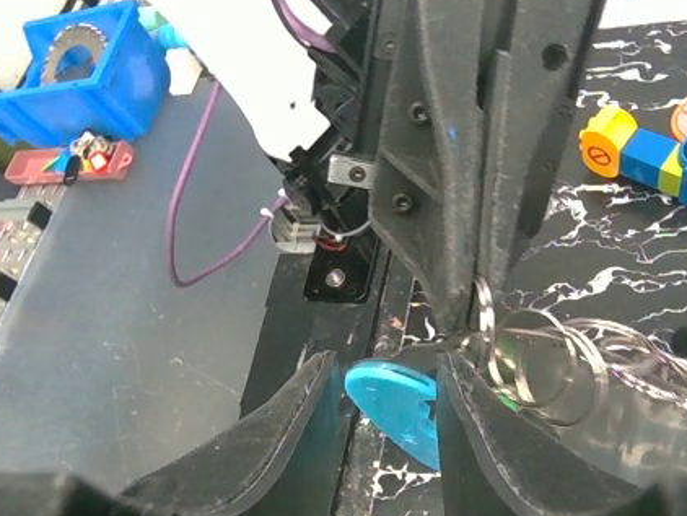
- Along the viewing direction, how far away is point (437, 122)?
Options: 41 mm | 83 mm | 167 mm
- 167 mm
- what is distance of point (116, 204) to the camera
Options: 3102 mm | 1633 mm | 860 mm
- 860 mm
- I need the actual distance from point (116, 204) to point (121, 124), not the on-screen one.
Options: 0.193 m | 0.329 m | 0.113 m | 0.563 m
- 0.113 m
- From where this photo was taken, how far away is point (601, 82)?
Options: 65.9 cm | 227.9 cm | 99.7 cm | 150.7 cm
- 65.9 cm
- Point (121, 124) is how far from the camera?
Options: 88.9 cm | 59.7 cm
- 88.9 cm
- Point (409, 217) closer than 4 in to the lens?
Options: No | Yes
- No
